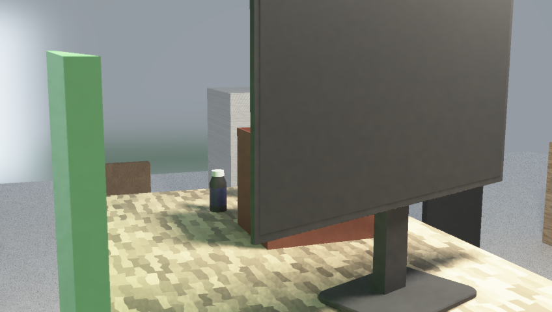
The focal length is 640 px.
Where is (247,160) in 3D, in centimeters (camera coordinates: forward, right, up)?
(136.6, -6.1, -1.0)

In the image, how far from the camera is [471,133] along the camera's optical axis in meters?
1.11

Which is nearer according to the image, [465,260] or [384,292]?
[384,292]

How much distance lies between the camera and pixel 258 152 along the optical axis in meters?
0.79

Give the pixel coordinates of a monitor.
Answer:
[375, 126]

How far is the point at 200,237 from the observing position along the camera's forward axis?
1353 mm

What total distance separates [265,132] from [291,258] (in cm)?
48.8

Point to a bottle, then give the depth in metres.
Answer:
[218, 192], 1.555 metres

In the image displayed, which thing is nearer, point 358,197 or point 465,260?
point 358,197

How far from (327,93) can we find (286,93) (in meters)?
0.08

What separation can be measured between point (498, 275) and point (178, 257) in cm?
58.2

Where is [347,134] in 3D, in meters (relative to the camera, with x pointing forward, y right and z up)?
(0.891, 0.099, 0.029)

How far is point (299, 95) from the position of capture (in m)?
0.82

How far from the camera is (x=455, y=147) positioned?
3.540 feet

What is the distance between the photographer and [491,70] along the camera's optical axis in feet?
3.69

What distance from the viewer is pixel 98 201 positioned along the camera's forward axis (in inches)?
14.64

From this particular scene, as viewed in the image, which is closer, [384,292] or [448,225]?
[384,292]

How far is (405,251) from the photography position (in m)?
1.04

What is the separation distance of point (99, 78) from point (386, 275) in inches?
29.12
